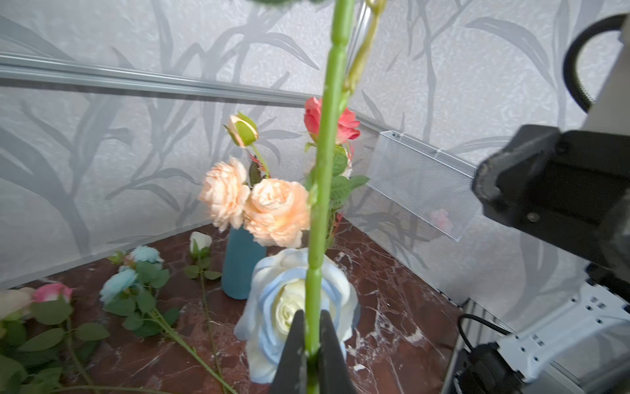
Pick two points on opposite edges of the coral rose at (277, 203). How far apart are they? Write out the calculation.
Physical size ≈ 6.3 cm
Endpoints: (275, 244), (279, 179)
Apparent size = √((279 - 275)² + (244 - 179)²) = 65 px
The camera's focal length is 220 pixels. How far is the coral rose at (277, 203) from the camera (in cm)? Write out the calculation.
Depth = focal length × physical size / apparent size = 220 × 6.3 / 65 = 21.3 cm
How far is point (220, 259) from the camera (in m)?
0.613
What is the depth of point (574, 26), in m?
0.491
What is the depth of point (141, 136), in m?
0.506
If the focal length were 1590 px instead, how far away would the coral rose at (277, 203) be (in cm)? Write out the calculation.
Depth = focal length × physical size / apparent size = 1590 × 6.3 / 65 = 154.1 cm
